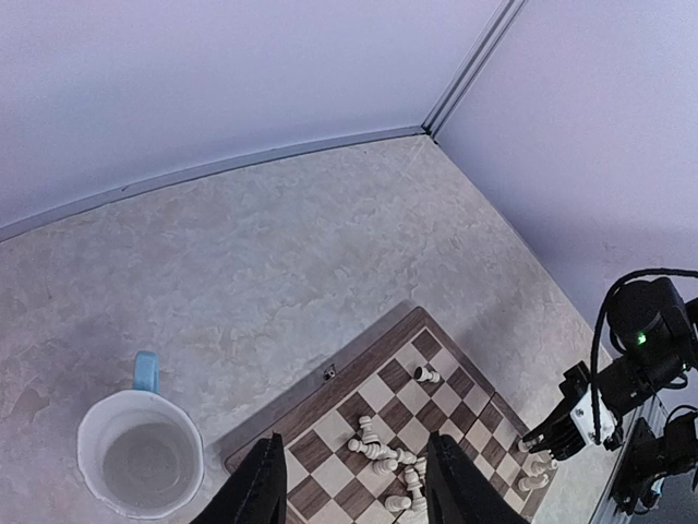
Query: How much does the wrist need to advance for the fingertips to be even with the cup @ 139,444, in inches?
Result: Approximately 4.3 in.
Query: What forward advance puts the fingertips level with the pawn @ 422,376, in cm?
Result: Approximately 23.4 cm.
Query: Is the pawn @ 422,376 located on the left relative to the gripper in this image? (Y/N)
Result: N.
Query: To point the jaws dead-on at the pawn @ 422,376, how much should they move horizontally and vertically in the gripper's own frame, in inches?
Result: 3.0 in to the right, 7.5 in down.
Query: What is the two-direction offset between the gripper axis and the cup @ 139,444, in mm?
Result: 177 mm to the left, 165 mm down.
